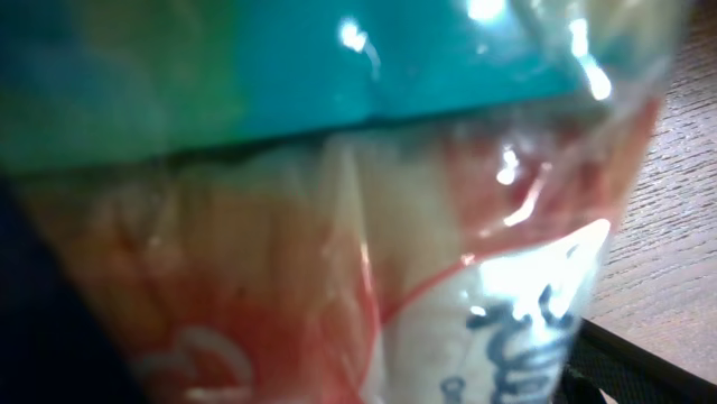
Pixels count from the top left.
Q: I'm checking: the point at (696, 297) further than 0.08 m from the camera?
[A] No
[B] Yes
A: B
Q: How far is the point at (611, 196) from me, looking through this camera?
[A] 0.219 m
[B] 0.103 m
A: B
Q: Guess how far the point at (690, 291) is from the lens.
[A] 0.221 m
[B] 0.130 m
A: B
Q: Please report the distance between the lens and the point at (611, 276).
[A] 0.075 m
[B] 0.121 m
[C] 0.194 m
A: B
